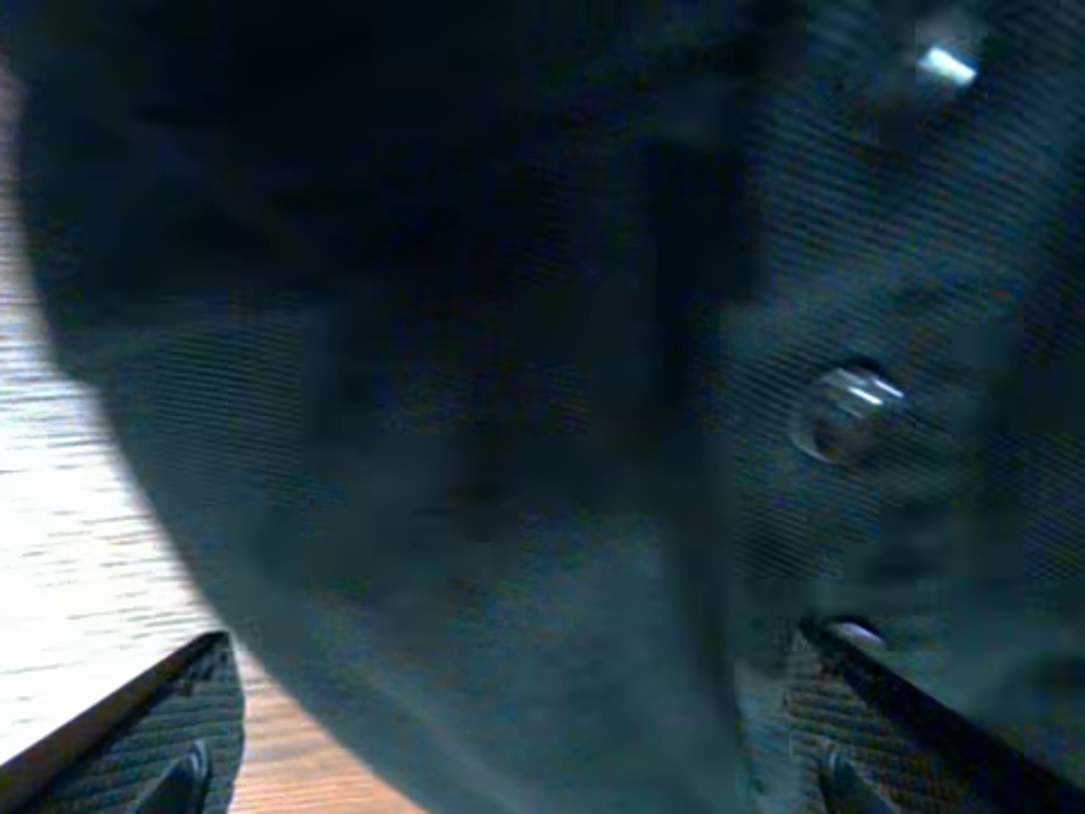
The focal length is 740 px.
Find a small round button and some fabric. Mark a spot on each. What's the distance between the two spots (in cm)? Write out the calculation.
Small round button: pixel (851, 399), depth ~ 10.6 cm
Fabric: pixel (469, 252), depth ~ 9.5 cm
Difference across the image ~ 5.8 cm
Depth difference = 10.6 - 9.5 = 1.1 cm
Straight-line distance = sqrt(difference across the image**2 + depth difference**2) = sqrt(5.8**2 + 1.1**2) = 5.9 cm
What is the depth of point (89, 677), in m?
0.132
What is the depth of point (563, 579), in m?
0.120
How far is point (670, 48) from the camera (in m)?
0.084
